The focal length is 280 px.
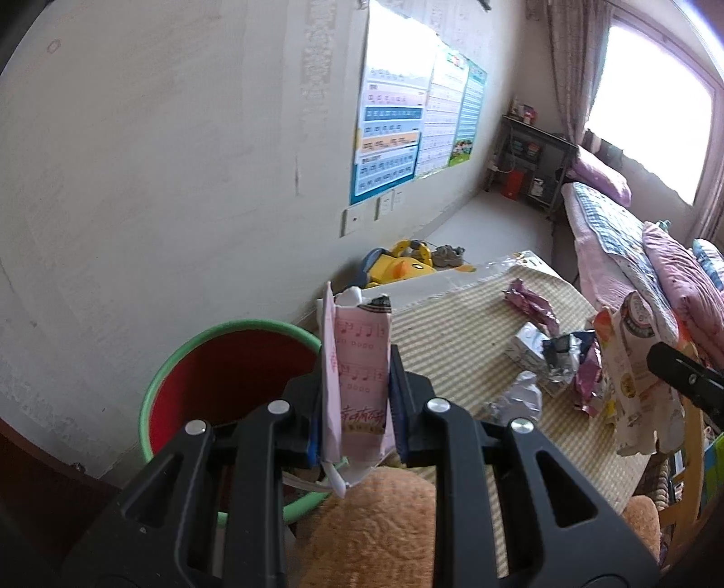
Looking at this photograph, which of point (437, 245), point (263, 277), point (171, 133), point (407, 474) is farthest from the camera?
point (437, 245)

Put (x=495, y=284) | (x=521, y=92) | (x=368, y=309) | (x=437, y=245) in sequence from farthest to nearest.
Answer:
(x=521, y=92), (x=437, y=245), (x=495, y=284), (x=368, y=309)

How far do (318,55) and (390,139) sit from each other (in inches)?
15.67

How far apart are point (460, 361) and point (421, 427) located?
0.304m

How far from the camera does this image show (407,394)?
8.5 cm

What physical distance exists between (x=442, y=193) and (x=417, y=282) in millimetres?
1103

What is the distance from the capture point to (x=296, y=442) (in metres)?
0.069

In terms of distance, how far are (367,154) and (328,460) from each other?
2.505 ft

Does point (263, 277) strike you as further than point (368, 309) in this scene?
Yes

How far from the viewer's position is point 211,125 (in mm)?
341

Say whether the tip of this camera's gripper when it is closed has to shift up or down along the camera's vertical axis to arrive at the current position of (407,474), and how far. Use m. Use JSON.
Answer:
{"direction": "down", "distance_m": 0.129}

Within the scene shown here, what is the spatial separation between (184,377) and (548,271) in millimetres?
716

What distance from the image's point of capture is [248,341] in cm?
33.1

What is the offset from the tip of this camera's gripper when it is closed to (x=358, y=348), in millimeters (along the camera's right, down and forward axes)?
(-1, -10, -28)

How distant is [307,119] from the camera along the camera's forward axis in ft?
1.611

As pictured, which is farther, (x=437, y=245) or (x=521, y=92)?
(x=521, y=92)

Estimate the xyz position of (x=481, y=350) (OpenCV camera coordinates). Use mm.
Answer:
(171, 94, 361)

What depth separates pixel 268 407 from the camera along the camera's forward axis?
0.253 feet

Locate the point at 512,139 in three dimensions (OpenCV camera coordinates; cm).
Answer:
(138.0, -131.0, 201.3)

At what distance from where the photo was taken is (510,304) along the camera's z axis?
0.439m

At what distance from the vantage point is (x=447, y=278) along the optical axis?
18.82 inches

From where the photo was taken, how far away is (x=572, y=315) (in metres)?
0.433

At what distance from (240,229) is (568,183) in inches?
87.57

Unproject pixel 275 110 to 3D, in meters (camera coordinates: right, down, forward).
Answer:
(-0.154, -0.317, 0.420)

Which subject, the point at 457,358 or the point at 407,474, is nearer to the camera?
the point at 407,474

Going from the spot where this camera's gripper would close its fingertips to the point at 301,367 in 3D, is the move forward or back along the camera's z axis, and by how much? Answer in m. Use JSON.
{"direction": "forward", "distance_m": 0.201}

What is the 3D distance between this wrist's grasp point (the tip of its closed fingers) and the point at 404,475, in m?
0.145
